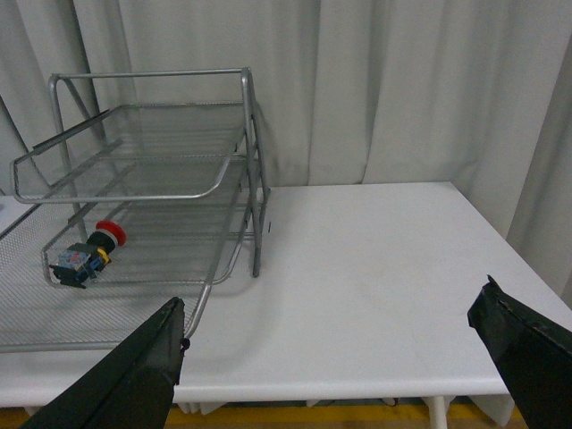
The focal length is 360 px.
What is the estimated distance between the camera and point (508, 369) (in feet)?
0.280

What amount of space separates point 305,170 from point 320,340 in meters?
0.394

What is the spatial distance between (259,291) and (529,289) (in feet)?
1.190

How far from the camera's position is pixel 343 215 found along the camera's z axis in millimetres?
642

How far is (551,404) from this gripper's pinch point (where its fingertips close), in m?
0.057

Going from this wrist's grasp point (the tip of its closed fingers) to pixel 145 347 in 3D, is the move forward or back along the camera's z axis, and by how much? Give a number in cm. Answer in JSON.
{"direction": "back", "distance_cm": 2.0}

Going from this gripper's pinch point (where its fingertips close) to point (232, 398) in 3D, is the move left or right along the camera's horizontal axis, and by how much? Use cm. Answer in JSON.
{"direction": "left", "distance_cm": 6.2}

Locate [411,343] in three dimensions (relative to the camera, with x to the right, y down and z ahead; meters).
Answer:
(0.143, 0.142, 0.403)

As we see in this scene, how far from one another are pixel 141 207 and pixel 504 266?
62.9 cm

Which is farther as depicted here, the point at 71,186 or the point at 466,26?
the point at 466,26

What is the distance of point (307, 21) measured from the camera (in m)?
0.578

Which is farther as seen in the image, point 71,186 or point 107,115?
point 107,115

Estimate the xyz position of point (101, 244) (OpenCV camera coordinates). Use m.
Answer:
(-0.210, 0.029, 0.402)

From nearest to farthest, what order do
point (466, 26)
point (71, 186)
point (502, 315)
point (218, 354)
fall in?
point (502, 315)
point (218, 354)
point (71, 186)
point (466, 26)

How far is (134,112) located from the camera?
650 millimetres

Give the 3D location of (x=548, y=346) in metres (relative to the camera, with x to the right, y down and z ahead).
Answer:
(0.053, 0.026, 0.071)

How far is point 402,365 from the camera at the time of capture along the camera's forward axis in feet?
1.244

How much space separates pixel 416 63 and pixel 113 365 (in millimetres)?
660

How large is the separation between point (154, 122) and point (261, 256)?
33.5 cm

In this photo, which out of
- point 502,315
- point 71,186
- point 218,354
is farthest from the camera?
point 71,186

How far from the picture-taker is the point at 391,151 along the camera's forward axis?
69.7 centimetres

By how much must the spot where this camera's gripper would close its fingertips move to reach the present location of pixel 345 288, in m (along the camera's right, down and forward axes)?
(0.073, 0.072, 0.385)

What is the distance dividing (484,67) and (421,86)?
0.362 ft

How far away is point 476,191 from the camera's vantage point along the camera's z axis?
27.90 inches

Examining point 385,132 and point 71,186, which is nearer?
point 71,186

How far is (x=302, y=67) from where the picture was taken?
618 millimetres

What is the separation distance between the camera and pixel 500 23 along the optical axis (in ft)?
1.884
